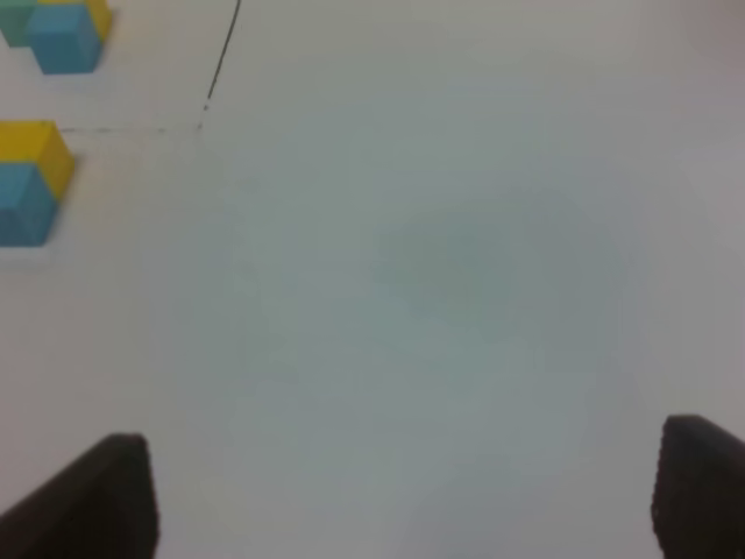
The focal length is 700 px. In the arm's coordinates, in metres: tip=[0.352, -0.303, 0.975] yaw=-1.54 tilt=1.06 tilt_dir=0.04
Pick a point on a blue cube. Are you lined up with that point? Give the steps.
Blue cube: pixel (21, 209)
Spot straight below the gripper: below the image
Error right in the image: about -0.190 m
Error up in the image: about 0.215 m
Image right, in the arm's axes = (cos(yaw), sin(yaw)) = (cos(-1.54), sin(-1.54)) = (0.031, -1.000)
Image up, in the arm's axes = (-sin(yaw), cos(yaw)) = (1.000, 0.031)
Move = error right * image right + error up * image up = -0.190 * (0.031, -1.000) + 0.215 * (1.000, 0.031) = (0.209, 0.197) m
Goal = tip + move = (0.352, -0.303) + (0.209, 0.197) = (0.561, -0.106) m
Length of the move = sqrt(0.209^2 + 0.197^2) = 0.287 m
Lined up (within 0.02 m)? 0.287 >= 0.02, so no
